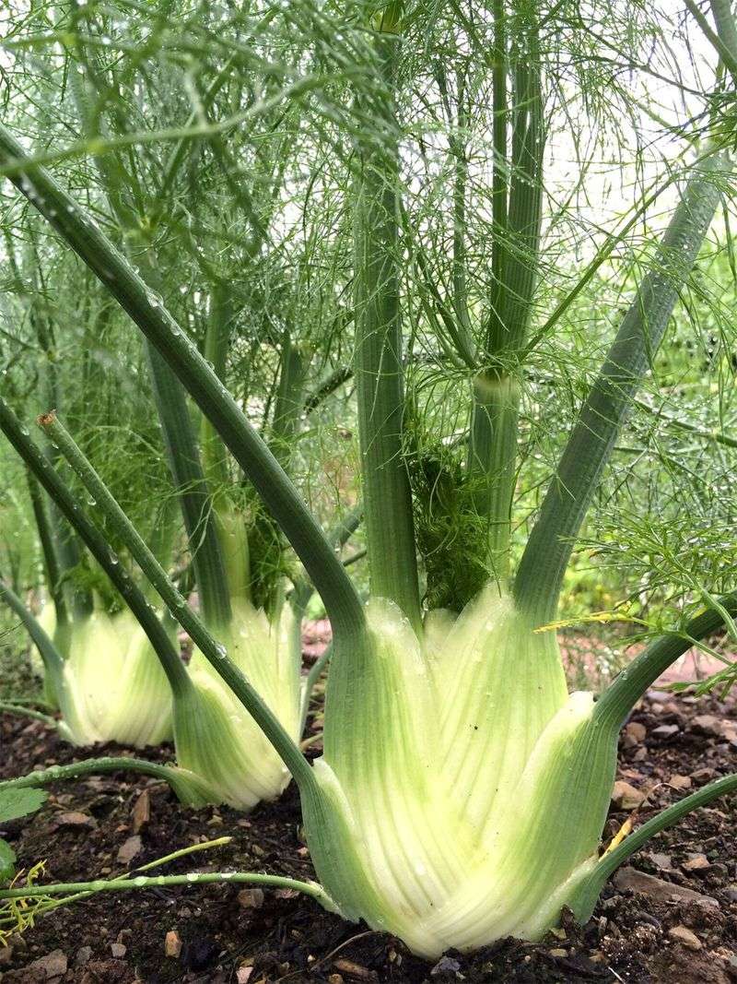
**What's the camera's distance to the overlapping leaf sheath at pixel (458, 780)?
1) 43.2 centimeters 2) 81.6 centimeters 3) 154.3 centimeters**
1)

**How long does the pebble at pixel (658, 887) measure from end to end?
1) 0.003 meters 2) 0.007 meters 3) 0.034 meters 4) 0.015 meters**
3)

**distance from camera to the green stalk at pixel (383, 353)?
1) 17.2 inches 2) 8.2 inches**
1)

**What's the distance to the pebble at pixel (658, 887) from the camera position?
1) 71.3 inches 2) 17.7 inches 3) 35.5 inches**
2)

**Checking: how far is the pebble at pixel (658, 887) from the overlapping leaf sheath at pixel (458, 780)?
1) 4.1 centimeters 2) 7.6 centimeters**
2)

